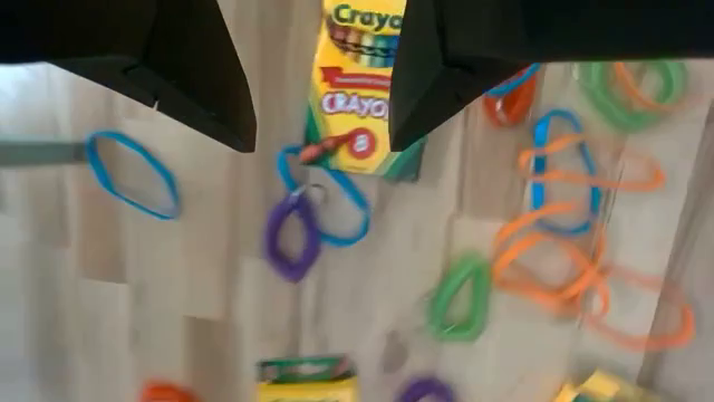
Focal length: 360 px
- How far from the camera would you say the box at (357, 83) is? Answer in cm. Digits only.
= 20.6
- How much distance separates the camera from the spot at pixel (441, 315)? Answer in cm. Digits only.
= 23.8
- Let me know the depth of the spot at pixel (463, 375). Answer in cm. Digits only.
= 24.6
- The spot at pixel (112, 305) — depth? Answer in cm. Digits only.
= 26.8
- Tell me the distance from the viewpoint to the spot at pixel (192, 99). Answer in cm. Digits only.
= 7.1
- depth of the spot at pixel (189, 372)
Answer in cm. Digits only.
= 27.2
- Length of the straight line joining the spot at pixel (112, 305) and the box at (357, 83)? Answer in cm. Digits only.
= 24.3
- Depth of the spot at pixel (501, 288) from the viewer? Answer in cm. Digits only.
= 23.1
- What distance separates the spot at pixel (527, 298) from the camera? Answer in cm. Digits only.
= 23.1
